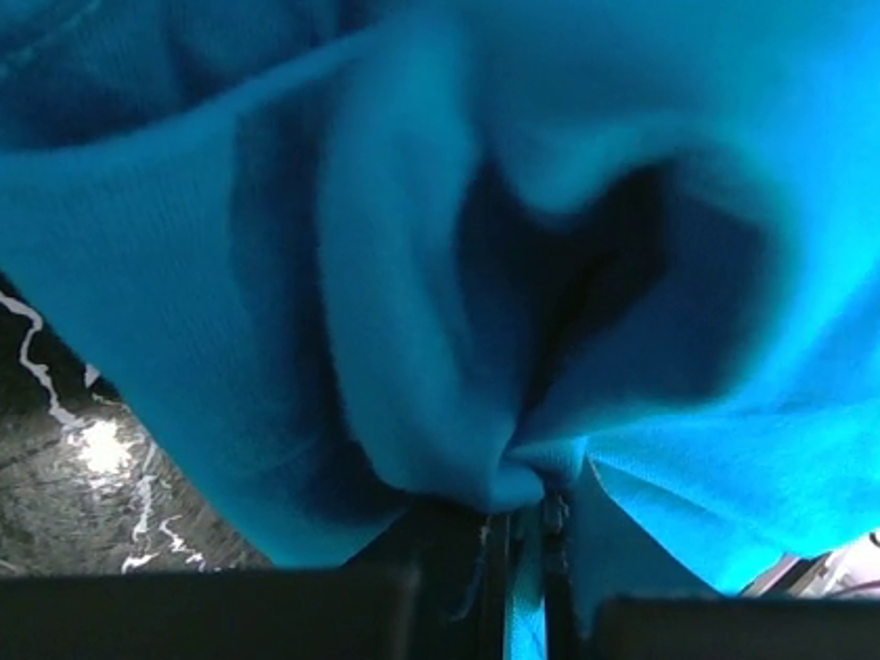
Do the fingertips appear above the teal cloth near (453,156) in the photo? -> no
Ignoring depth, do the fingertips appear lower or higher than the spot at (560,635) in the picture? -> higher
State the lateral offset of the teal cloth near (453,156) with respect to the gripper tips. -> left: 0.7 cm
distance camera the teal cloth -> 8.6 cm
